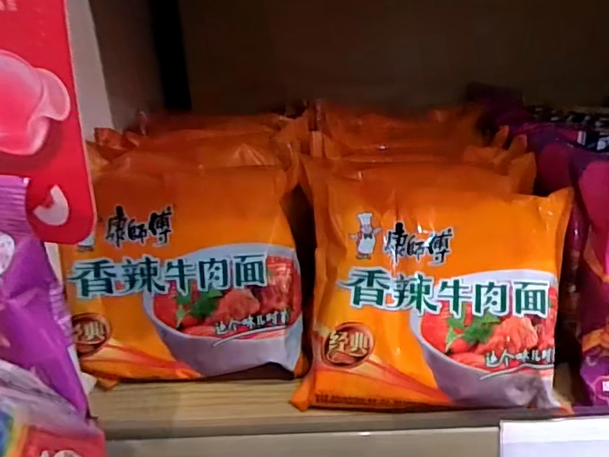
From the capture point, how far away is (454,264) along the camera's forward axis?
305mm

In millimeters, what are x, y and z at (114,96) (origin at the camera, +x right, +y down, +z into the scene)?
(-152, -107, 470)

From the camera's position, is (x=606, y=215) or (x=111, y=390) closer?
(x=606, y=215)

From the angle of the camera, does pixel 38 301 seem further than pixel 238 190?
No

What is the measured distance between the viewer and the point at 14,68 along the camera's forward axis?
0.21 meters

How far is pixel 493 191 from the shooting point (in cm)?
32.3

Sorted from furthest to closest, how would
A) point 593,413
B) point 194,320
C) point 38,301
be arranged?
point 194,320 → point 593,413 → point 38,301

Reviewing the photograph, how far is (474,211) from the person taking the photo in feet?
1.03

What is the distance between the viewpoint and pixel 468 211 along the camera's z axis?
316mm

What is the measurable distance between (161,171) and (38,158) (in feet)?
0.48

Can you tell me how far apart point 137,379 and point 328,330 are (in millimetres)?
132

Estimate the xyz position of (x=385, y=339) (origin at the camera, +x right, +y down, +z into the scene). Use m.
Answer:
(0.049, 0.066, 0.302)

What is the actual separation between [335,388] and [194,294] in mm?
108

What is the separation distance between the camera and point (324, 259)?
13.42 inches

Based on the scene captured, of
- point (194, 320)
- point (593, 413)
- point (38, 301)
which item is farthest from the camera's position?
point (194, 320)

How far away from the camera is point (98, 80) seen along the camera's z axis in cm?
44.5

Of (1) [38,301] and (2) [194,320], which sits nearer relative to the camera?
(1) [38,301]

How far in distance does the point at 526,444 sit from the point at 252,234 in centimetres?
21.5

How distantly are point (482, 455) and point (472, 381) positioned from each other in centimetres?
5.5

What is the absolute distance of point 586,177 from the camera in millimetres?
302

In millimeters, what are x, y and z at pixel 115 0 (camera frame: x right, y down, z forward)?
(-153, -189, 477)

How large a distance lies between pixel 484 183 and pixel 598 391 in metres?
0.15

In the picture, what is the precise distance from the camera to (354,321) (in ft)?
1.02
